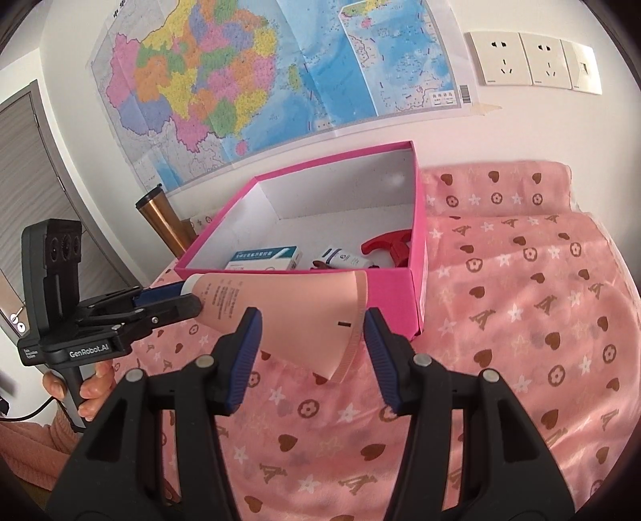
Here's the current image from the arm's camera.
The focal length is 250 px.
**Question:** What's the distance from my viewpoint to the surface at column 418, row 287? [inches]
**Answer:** 6.9 inches

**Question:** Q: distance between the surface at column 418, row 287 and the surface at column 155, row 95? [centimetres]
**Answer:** 66.7 centimetres

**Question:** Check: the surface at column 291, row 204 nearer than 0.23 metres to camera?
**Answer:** no

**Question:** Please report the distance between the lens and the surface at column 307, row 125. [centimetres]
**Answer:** 37.7 centimetres

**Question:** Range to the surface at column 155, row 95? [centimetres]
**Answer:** 42.3 centimetres

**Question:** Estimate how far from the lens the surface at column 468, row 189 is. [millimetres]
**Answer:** 309 millimetres

